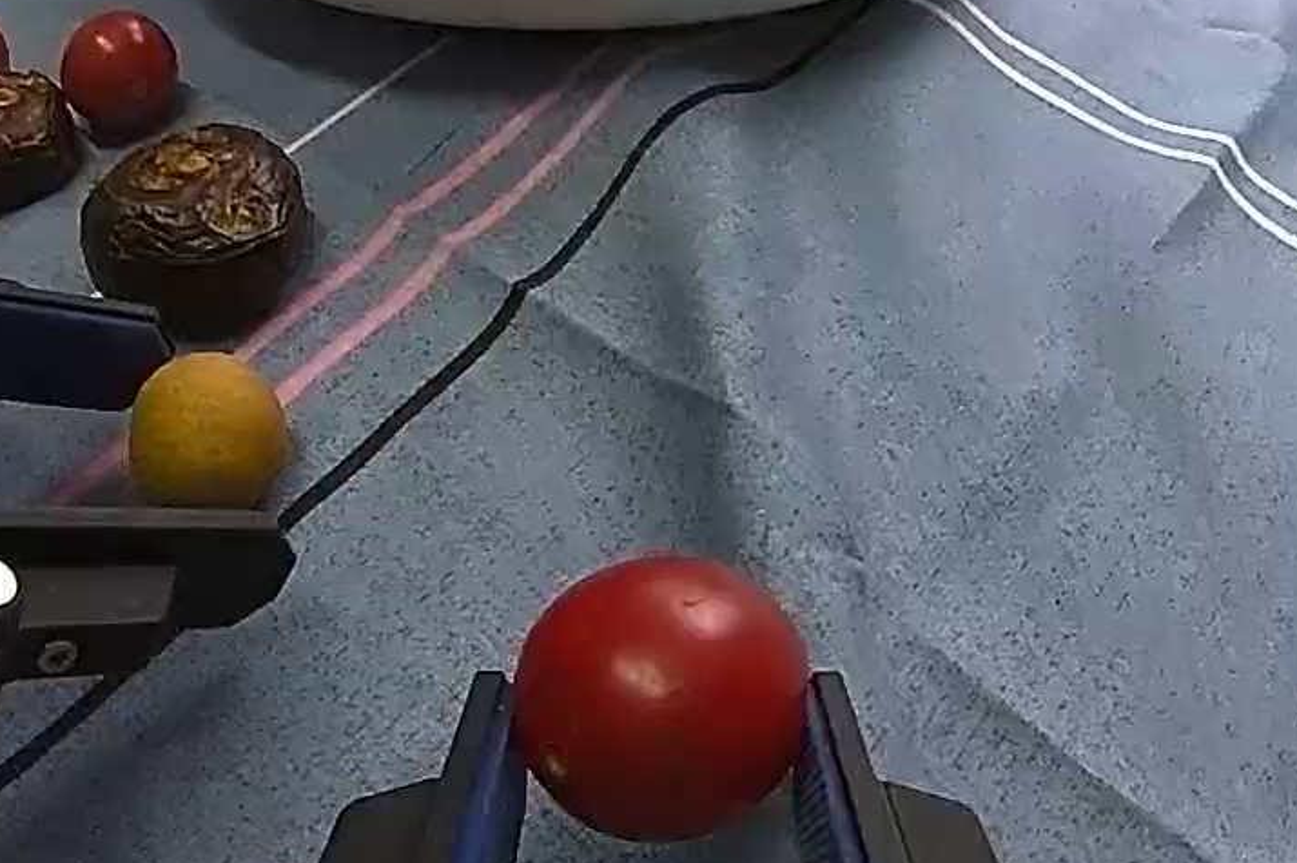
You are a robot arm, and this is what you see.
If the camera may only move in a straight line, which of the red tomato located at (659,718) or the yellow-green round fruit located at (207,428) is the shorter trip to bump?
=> the red tomato
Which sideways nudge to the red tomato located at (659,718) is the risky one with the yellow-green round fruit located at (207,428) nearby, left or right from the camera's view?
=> left
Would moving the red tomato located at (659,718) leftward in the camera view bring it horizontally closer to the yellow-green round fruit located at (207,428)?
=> yes
